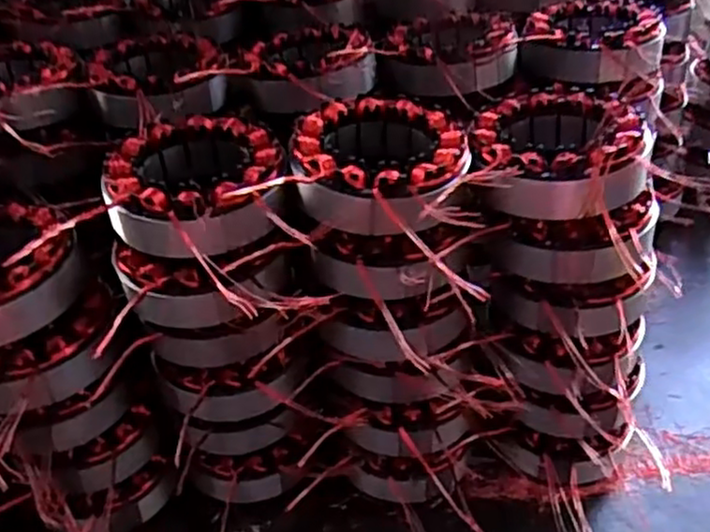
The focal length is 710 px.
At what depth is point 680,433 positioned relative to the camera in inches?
18.69

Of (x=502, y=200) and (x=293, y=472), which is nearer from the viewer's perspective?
(x=502, y=200)

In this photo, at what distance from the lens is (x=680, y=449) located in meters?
0.466

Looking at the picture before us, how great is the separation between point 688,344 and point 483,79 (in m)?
0.262

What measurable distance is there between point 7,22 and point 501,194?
37.8 cm

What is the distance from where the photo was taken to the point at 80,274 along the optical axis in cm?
36.6

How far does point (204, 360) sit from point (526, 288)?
17.4 cm

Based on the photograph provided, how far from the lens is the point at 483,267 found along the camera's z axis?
40.7 cm

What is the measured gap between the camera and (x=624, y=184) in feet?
1.090

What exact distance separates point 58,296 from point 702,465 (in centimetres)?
40.0

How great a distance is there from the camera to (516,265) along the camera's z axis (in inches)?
14.47

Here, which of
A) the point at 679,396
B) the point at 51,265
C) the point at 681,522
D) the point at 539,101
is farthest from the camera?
the point at 679,396

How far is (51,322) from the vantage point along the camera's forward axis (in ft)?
1.151

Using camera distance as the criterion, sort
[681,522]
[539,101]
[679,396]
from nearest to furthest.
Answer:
[539,101] → [681,522] → [679,396]

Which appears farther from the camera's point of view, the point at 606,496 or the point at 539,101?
the point at 606,496

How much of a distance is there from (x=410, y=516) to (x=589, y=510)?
0.115 m

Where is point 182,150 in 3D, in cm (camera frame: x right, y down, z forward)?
(-8.9, -6.0, 36.9)

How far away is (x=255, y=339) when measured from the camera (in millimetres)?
376

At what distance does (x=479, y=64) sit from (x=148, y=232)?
233 mm

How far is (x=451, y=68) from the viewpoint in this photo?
0.439m

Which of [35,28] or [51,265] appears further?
[35,28]

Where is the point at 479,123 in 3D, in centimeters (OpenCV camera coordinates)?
(6.4, -7.4, 36.9)

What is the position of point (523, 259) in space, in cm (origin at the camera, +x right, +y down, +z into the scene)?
(8.5, -0.3, 36.2)
